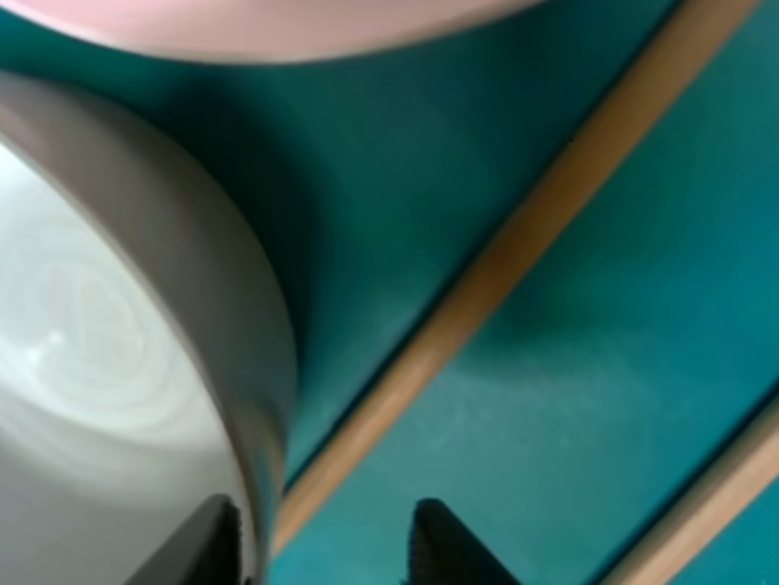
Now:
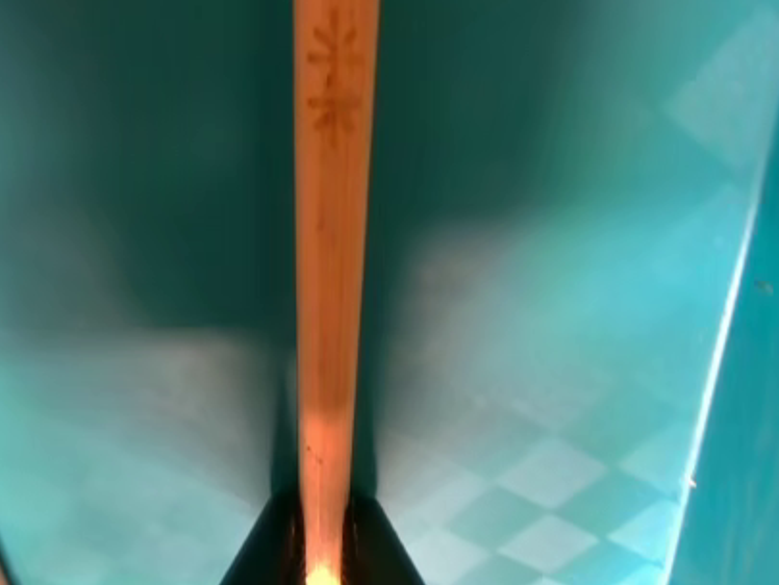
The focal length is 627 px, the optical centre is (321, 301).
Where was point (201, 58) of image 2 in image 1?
out of view
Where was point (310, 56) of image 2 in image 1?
out of view
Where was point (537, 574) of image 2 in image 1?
out of view
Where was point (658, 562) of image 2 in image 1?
out of view
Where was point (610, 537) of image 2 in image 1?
out of view
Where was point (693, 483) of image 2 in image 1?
out of view
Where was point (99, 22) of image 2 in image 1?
out of view
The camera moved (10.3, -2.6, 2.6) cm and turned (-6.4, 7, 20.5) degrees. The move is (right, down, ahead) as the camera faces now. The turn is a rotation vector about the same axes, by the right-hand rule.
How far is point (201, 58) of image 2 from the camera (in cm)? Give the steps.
Same point in image 1: out of view, so can't triangulate
Depth by eye ≈ 6.0 cm
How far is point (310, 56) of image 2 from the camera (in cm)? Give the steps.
Same point in image 1: out of view, so can't triangulate
Depth by eye ≈ 6.0 cm
